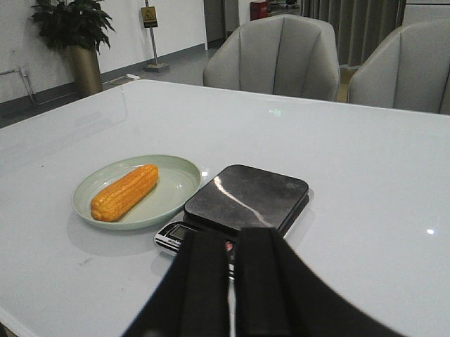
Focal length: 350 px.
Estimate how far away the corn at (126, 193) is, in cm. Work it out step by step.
Physical size ≈ 4.5 cm
Opposite edges: (116, 181), (135, 204)
Size in pixels = sqrt((135 - 116)^2 + (204 - 181)^2) = 30 px
Depth = focal length * physical size / size in pixels = 350 * 4.5 / 30 = 52.5 cm
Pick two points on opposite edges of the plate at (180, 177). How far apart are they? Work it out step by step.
Physical size ≈ 19.1 cm
Opposite edges: (75, 208), (200, 177)
Size in pixels = sqrt((200 - 75)^2 + (208 - 177)^2) = 129 px
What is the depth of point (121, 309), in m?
0.374
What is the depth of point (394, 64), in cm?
103.3
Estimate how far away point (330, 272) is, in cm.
39.9
